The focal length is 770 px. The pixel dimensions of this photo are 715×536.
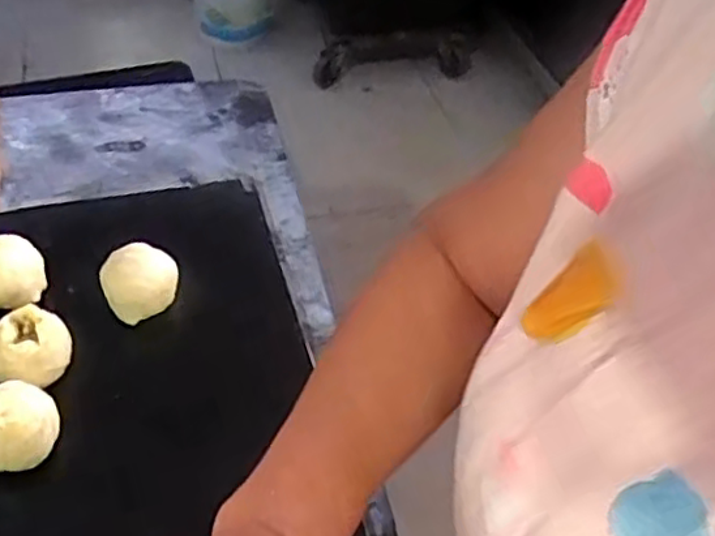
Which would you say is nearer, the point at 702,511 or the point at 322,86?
the point at 702,511

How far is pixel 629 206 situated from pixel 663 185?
13mm

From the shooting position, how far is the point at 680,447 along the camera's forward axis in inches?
10.02

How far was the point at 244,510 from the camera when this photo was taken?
342mm

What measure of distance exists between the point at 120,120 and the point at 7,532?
0.59 metres

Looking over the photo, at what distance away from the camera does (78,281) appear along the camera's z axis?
758 millimetres

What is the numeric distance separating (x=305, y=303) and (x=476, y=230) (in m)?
0.45

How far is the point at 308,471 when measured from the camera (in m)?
0.36

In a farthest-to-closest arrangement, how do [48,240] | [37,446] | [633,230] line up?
[48,240] > [37,446] > [633,230]

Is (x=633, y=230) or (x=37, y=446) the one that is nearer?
(x=633, y=230)

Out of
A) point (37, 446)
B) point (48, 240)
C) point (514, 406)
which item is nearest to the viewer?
point (514, 406)

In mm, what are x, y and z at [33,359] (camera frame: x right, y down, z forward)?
(-290, 83, 652)

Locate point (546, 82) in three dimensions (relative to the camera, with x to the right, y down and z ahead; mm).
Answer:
(629, -642, 2841)

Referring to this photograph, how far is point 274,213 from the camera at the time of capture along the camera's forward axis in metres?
0.92

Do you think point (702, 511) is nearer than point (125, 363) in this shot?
Yes

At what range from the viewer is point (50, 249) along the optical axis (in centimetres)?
78.6

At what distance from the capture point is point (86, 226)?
32.57 inches

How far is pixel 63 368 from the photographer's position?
0.67 m

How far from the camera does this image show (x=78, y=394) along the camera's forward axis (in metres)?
0.68

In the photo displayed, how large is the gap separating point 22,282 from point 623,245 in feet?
2.03

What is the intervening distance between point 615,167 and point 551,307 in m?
0.05

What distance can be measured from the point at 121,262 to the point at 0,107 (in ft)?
1.39

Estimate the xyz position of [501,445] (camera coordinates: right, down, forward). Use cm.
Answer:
(5.1, 6.6, 30.2)
